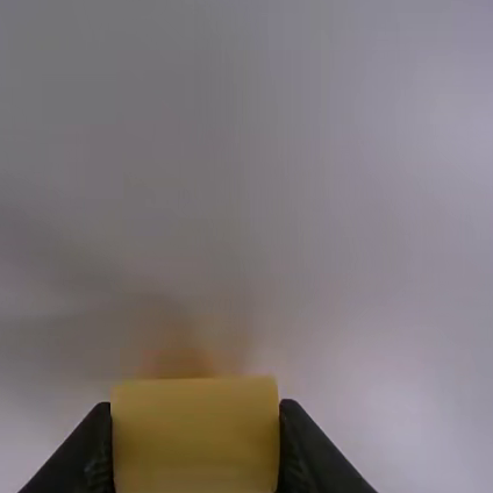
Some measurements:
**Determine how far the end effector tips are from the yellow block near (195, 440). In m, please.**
0.011

